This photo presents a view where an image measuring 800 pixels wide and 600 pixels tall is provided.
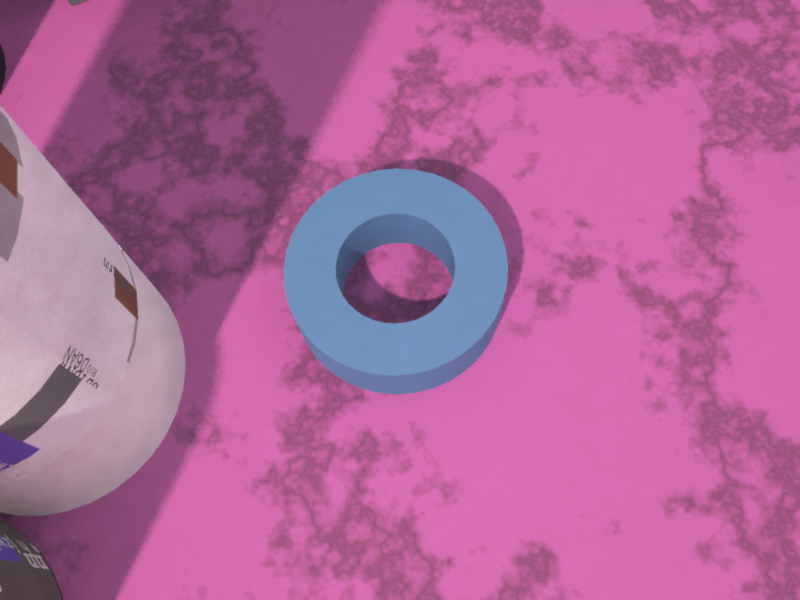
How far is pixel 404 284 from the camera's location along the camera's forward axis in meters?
0.24

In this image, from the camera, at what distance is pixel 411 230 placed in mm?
238

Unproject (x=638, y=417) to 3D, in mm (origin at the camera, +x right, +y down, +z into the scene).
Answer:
(64, 32, 225)

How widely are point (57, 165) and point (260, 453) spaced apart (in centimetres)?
11.5

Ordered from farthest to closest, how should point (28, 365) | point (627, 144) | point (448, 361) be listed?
point (627, 144) → point (448, 361) → point (28, 365)

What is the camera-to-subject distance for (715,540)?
0.699 ft

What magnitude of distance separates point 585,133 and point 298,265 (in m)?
0.10

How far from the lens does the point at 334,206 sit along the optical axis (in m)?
0.23

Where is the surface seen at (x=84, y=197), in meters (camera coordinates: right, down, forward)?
(-0.097, -0.032, 0.258)

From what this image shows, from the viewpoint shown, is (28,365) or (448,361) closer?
(28,365)

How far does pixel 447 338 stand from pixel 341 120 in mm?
87

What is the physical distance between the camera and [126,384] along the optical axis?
19.7cm

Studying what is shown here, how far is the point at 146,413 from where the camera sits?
0.697 ft

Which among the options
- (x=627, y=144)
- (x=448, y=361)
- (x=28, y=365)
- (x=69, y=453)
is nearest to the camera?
(x=28, y=365)

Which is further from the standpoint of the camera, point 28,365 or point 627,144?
point 627,144

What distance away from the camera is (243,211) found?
0.831 ft

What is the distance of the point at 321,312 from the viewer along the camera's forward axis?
22.0 centimetres

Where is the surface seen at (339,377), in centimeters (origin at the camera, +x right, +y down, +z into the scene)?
(-1.7, 2.2, 23.3)

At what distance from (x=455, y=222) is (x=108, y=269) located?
0.301ft

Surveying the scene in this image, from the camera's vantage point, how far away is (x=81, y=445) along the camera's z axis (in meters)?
0.19

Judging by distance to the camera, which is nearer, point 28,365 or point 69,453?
point 28,365

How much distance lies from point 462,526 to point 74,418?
10.0 centimetres

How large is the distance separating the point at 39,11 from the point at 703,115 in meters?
0.22
